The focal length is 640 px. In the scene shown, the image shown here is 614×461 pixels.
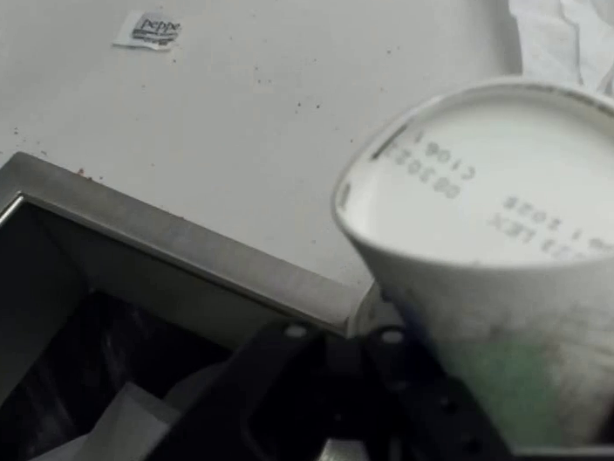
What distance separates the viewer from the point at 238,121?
0.931 ft

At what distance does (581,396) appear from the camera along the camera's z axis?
113 millimetres

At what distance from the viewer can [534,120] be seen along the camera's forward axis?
0.421ft

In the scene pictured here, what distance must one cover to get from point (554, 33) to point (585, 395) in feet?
0.67

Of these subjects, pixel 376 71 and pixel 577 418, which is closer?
pixel 577 418

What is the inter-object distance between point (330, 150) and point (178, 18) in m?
0.11

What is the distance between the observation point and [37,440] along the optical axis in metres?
0.43

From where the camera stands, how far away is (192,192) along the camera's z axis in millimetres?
265

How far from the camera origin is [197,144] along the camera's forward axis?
0.28 metres

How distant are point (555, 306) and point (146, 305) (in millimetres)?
235

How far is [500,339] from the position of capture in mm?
111

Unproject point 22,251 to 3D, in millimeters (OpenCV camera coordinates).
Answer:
(-115, 9, 274)

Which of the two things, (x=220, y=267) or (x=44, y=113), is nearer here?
(x=220, y=267)

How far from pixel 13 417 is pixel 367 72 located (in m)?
0.32

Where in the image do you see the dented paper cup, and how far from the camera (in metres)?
(516,284), 0.106 metres

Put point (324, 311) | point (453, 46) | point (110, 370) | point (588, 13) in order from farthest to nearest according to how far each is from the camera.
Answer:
1. point (110, 370)
2. point (453, 46)
3. point (588, 13)
4. point (324, 311)

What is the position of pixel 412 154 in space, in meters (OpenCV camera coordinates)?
(0.022, -0.016, 0.131)

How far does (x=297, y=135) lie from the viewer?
27.7cm
